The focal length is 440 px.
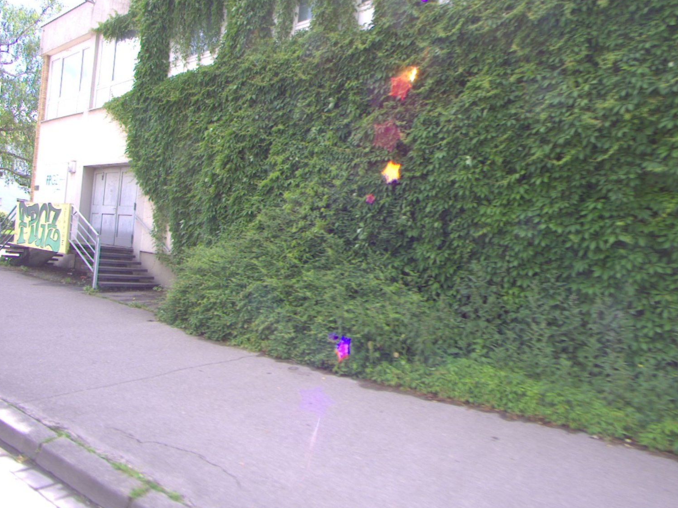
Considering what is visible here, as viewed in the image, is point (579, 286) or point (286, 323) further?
point (286, 323)

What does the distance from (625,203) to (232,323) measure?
5.10 m

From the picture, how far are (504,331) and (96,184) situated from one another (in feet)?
43.9

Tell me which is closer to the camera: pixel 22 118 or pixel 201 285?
pixel 201 285

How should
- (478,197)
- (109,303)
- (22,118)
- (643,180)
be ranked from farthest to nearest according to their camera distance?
1. (22,118)
2. (109,303)
3. (478,197)
4. (643,180)

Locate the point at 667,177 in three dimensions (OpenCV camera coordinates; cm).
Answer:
(348, -78, 466)

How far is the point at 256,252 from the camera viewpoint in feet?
22.3

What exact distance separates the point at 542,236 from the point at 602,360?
1.51 meters

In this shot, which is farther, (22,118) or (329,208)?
(22,118)

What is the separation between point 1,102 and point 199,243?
22.8 m

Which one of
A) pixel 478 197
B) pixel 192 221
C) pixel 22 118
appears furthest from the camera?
pixel 22 118

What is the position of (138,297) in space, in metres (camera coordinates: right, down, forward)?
(-4.36, 0.90, 9.73)

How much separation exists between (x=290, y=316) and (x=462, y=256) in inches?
97.9

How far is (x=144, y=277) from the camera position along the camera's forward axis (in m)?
11.5

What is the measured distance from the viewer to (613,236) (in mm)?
4727

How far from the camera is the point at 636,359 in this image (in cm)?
449

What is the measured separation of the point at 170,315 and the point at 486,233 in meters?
4.98

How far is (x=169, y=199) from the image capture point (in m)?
10.4

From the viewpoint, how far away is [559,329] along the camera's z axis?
504 centimetres

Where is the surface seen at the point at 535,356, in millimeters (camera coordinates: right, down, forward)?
(2165, 1083, 4806)

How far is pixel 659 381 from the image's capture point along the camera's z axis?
15.0 ft

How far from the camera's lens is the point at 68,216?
10688 millimetres

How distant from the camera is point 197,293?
6.99 meters
